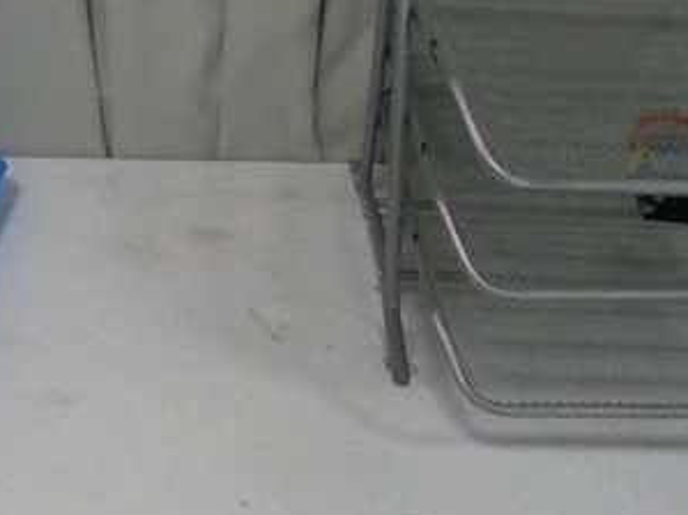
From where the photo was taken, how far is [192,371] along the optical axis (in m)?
0.52

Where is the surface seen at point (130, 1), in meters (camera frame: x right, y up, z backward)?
(-0.154, 0.185, -0.645)

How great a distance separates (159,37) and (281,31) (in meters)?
0.09

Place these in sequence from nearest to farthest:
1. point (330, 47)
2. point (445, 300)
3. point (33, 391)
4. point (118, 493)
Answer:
1. point (118, 493)
2. point (33, 391)
3. point (445, 300)
4. point (330, 47)

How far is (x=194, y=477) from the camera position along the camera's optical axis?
17.62 inches

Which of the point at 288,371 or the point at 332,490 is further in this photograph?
the point at 288,371

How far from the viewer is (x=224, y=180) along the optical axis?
72.5 cm

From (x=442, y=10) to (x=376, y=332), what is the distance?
25.8cm

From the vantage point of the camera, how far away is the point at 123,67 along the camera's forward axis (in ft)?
2.21

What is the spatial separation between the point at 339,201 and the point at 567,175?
1.015 ft

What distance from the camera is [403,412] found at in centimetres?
50.0

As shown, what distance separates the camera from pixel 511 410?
1.573ft

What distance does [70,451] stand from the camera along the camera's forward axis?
0.46 m

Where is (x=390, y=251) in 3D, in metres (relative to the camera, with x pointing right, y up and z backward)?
(0.025, 0.003, -0.538)

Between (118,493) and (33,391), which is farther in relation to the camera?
(33,391)

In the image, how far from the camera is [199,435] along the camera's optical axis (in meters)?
0.47

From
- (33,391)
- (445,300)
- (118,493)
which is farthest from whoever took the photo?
(445,300)

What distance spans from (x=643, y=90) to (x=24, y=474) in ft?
1.76

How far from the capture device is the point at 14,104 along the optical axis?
68.1 cm

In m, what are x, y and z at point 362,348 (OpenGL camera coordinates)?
(0.010, -0.053, -0.548)

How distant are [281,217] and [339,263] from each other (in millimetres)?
74

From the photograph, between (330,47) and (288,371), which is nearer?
(288,371)

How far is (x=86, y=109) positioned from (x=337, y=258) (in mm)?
232
